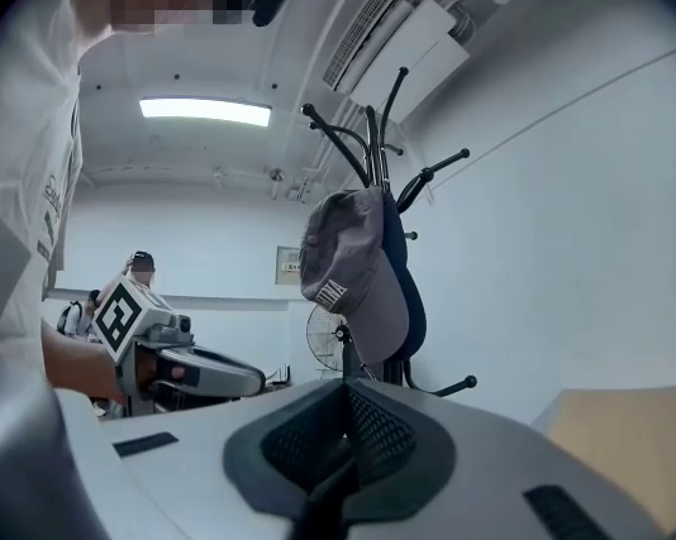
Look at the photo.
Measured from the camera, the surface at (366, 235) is 0.25 m away.
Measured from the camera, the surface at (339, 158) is 2.47 m away.
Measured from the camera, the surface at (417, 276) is 1.51 m away.
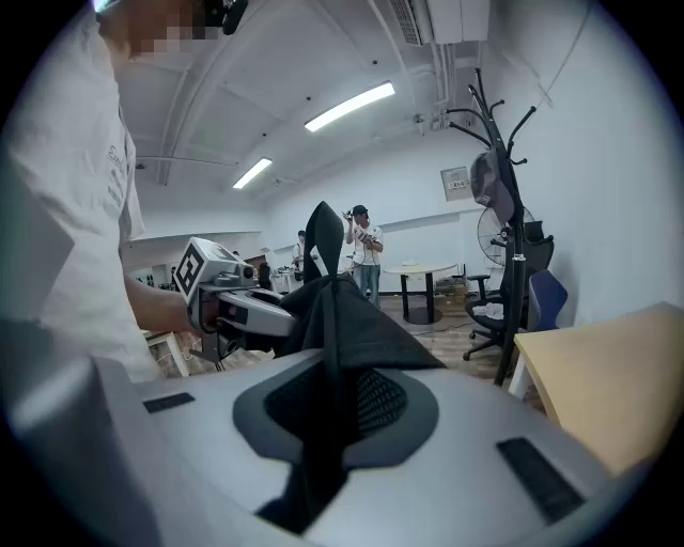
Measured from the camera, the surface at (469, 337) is 1.38 m away.
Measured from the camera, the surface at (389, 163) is 2.73 m away.
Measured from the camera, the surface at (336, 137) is 2.52 m away.
